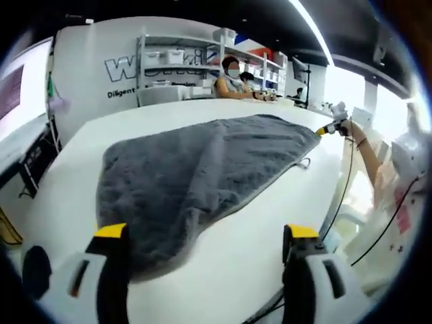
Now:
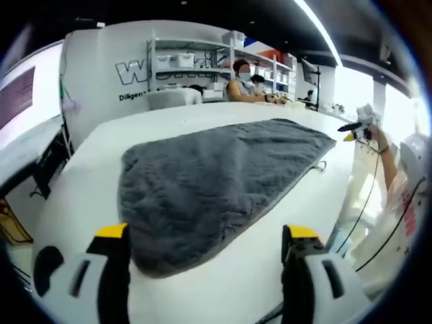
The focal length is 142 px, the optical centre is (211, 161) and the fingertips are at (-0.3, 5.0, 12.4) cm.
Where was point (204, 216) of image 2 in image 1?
[178, 216]
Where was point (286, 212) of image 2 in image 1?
[264, 210]
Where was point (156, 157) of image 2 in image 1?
[136, 155]
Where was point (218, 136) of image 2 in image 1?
[198, 132]
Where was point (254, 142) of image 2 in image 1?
[234, 138]
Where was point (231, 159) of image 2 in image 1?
[210, 156]
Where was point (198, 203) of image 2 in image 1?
[174, 202]
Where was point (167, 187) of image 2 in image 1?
[144, 186]
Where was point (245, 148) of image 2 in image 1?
[224, 145]
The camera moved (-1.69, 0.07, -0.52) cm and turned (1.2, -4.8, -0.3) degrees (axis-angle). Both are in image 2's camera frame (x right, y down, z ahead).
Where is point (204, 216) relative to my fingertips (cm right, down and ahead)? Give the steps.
Match in image 1: (178, 216)
Lens distortion: too large to triangulate
Depth by eye ≈ 15.1 cm
Right of the camera ≈ -0.8 cm
Down from the camera ≈ 6.2 cm
Offset = (right, down, depth) - fingertips = (-0.8, 6.2, 15.1) - (-0.3, 5.0, 12.4) = (-0.5, 1.2, 2.7) cm
Would closing now pinch that exact spot? no
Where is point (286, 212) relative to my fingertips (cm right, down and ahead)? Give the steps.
Match in image 1: (264, 210)
Lens distortion: too large to triangulate
Depth by eye ≈ 16.2 cm
Right of the camera ≈ 10.1 cm
Down from the camera ≈ 6.8 cm
Offset = (right, down, depth) - fingertips = (10.1, 6.8, 16.2) - (-0.3, 5.0, 12.4) = (10.4, 1.8, 3.8) cm
Would closing now pinch that exact spot? no
